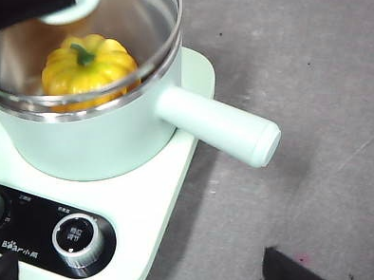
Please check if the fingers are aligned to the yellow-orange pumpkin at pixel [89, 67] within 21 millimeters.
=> no
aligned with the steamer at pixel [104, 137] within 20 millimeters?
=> no
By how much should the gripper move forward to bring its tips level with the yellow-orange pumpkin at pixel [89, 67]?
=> 239 millimeters
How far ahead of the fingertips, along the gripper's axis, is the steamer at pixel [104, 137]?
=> 178 millimeters
